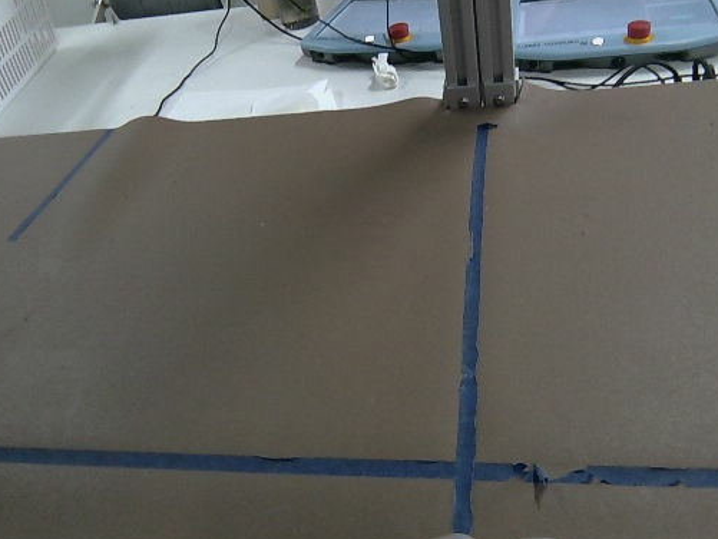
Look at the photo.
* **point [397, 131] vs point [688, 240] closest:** point [688, 240]
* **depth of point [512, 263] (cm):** 44
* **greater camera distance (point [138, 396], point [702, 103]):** point [702, 103]
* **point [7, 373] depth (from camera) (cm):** 45
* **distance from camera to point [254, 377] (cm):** 41
